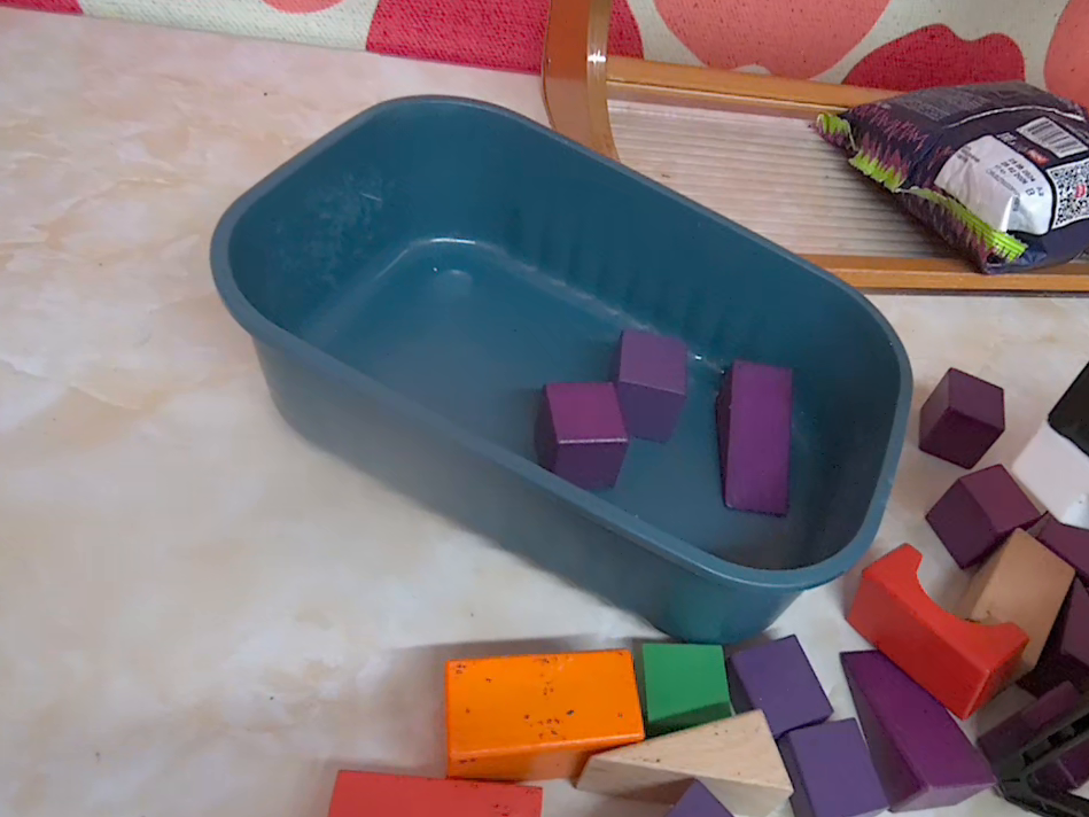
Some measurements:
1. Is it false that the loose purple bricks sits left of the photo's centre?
Yes
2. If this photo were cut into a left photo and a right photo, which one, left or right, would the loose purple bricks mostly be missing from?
Left
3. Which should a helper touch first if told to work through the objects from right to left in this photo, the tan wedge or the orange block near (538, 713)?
The tan wedge
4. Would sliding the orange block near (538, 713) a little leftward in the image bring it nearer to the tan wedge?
No
